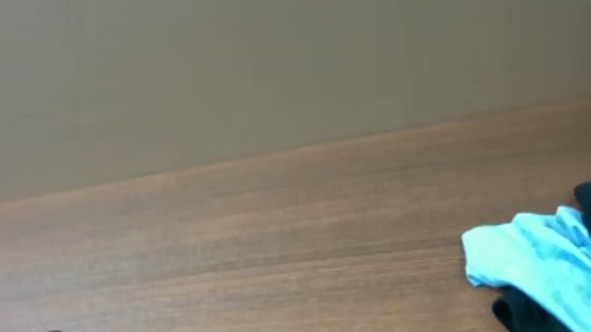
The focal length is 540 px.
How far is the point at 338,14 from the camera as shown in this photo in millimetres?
571

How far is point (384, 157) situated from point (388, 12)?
0.500ft

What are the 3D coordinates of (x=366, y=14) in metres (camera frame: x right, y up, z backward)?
(0.076, 0.160, -0.566)

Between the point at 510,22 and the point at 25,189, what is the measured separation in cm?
66.4

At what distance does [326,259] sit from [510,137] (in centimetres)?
23.3

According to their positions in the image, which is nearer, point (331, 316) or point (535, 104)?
point (331, 316)

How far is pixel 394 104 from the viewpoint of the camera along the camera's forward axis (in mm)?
610

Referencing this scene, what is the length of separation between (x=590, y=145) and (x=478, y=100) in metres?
0.143

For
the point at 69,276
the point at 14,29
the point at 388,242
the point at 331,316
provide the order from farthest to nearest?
the point at 14,29 > the point at 69,276 > the point at 388,242 > the point at 331,316

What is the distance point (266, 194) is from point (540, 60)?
322mm

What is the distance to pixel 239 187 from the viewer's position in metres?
0.610

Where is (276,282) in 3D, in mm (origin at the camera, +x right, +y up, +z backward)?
(-14, -93, -435)

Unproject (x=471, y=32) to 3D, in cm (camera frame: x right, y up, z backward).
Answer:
(18.5, 14.0, -55.4)

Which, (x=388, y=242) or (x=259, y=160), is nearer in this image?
(x=388, y=242)

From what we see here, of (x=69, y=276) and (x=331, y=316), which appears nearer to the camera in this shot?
(x=331, y=316)

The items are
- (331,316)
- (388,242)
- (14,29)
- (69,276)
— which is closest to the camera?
(331,316)

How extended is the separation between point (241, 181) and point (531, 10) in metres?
0.359

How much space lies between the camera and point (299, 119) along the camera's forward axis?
0.643m

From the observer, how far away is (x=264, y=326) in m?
0.392

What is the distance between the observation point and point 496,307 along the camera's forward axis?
1.089 ft

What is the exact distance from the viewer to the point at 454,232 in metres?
0.422

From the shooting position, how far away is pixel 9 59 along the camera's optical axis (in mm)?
677

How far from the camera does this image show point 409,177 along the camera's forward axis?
0.517m
